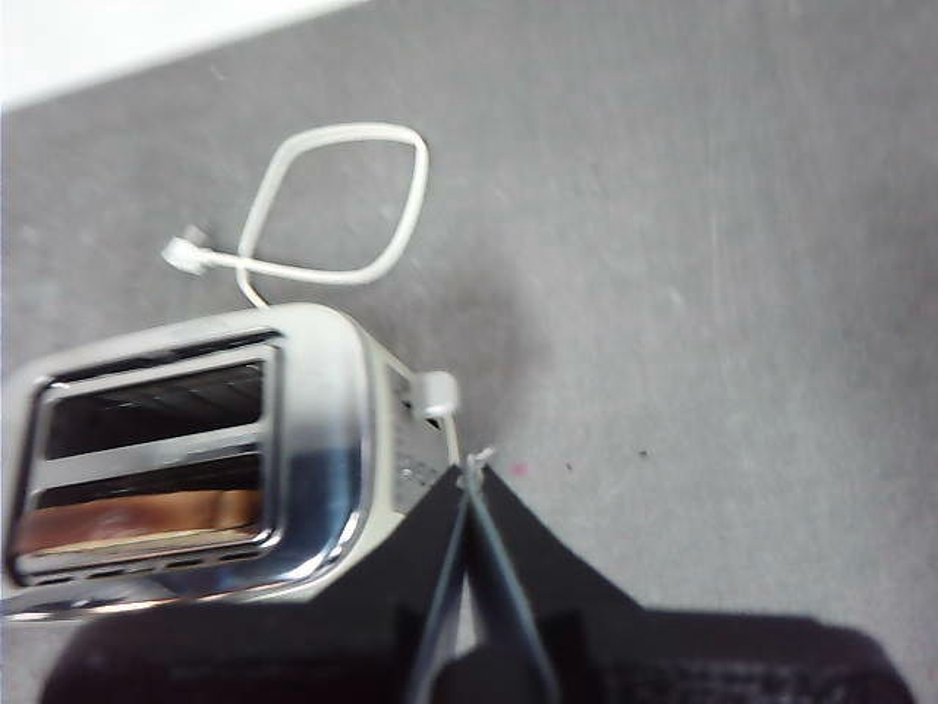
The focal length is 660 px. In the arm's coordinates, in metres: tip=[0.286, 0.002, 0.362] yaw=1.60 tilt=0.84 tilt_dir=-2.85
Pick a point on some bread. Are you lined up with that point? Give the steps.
Bread: pixel (139, 522)
Where the gripper would land, going straight down: (618, 603)
Offset right in the picture ≈ -0.227 m
Offset up in the picture ≈ 0.029 m
Picture right, in the arm's axes = (cos(yaw), sin(yaw)) = (cos(1.60), sin(1.60)) = (-0.029, 1.000)
Picture up, in the arm's axes = (-sin(yaw), cos(yaw)) = (-1.000, -0.029)
Move = offset right * picture right + offset up * picture up = -0.227 * (-0.029, 1.000) + 0.029 * (-1.000, -0.029) = (-0.022, -0.228) m
New position = tip + move = (0.286, 0.002) + (-0.022, -0.228) = (0.264, -0.226) m
Distance to move = sqrt((-0.022)^2 + (-0.228)^2) = 0.229 m
Lined up (within 0.02 m)? 0.229 >= 0.02, so no
